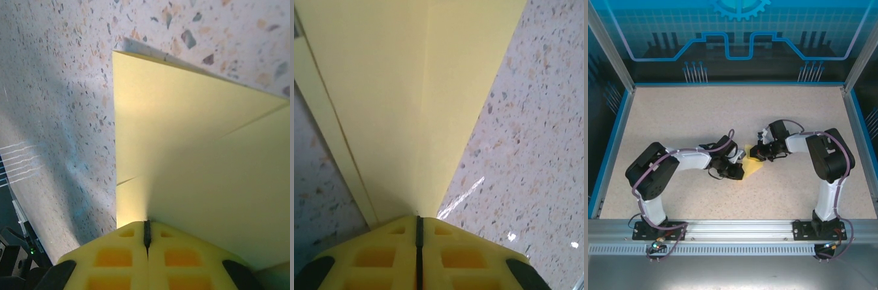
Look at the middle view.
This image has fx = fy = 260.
Prompt: How far in front of the tool tip does the paper located at [403, 79] sit along the gripper's axis, ignoring sideways offset? Don't use digits.
Response: one centimetre

Prompt: How should the TCP move vertically in its camera image, up or down, to point straight at the paper located at [403, 79]?
Response: up

